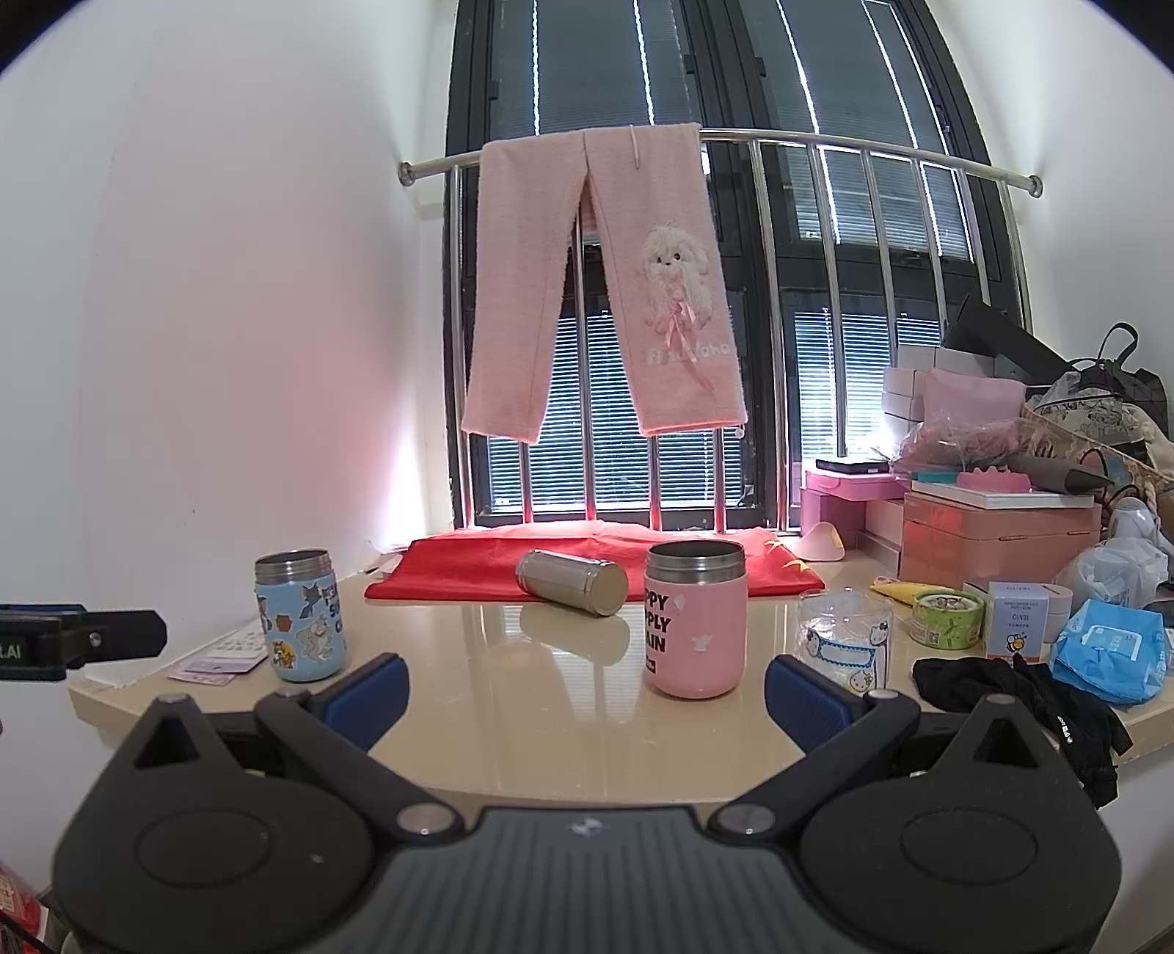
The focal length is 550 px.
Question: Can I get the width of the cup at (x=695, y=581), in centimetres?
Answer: Around 7.8 cm, I'd say.

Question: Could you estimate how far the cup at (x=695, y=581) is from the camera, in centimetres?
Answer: Roughly 39.2 cm from the viewpoint.

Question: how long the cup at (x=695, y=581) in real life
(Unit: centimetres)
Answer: I'd say 13.0 cm.

